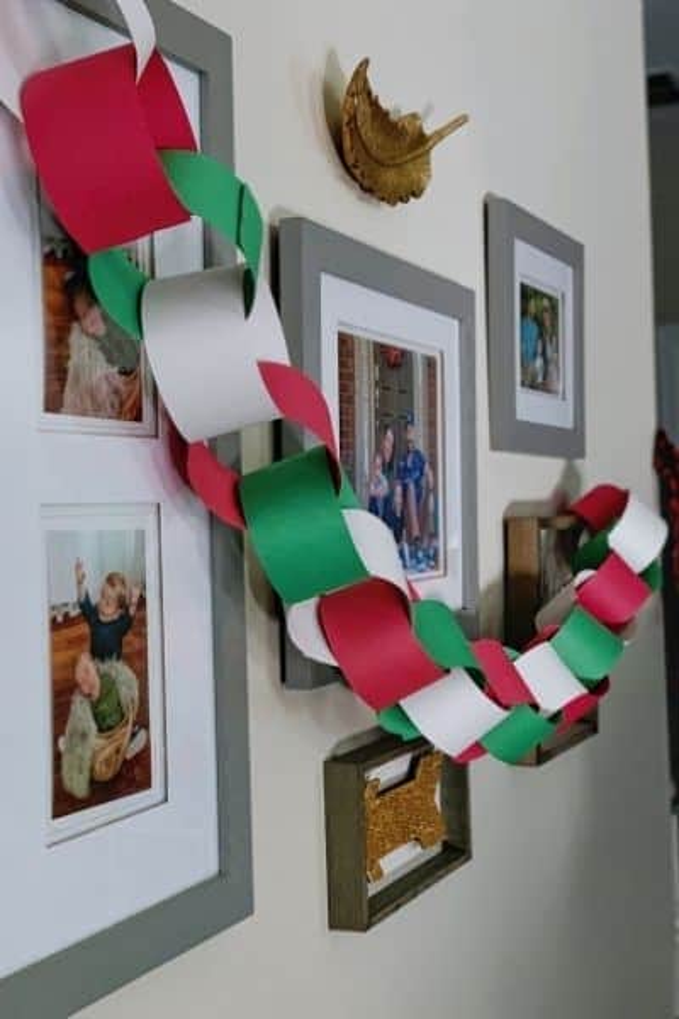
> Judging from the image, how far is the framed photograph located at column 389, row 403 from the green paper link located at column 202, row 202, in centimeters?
29.3
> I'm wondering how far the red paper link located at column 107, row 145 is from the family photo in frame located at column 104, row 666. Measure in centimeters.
22.5
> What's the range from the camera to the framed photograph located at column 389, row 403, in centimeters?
115.3
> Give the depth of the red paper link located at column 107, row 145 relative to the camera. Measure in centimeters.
84.1
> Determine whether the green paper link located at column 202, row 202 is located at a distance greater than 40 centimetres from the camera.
yep
